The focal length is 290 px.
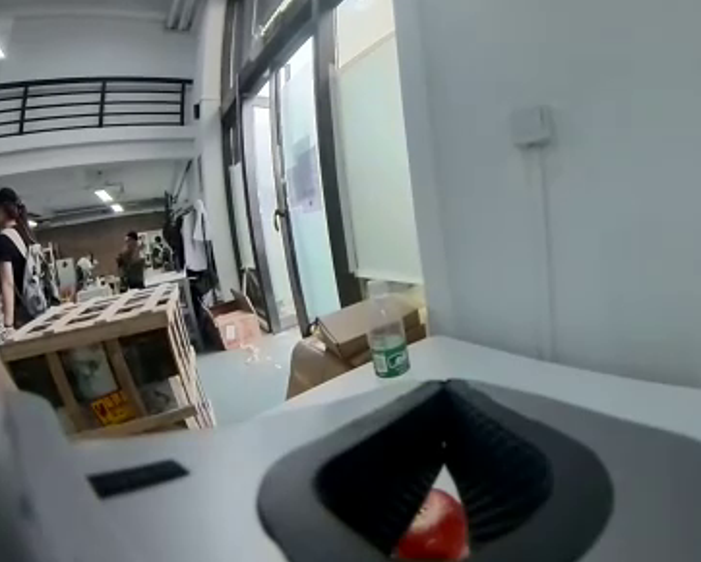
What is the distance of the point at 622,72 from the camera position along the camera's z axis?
0.952 ft

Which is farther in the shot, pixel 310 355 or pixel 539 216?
pixel 310 355

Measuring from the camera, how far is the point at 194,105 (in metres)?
3.547

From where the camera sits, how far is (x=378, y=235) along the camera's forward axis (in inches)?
60.41

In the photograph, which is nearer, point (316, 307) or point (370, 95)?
point (370, 95)

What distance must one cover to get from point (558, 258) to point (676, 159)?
0.311 metres

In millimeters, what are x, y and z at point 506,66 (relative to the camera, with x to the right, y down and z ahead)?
(322, -482, 480)

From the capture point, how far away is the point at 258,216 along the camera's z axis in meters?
2.913

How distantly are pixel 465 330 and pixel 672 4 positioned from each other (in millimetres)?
909

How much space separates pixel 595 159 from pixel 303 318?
2299mm

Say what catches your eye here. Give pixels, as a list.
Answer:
- apple (430, 524)

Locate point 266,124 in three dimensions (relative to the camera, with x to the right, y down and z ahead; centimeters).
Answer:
(-87.0, -142.6, 262.6)

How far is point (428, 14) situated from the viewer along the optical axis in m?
0.602

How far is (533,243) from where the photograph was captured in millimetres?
550

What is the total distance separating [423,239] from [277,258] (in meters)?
2.229

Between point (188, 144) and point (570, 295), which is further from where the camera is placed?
point (188, 144)

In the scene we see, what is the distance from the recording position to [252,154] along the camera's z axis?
2785 mm

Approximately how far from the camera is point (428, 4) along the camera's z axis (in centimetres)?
59.1
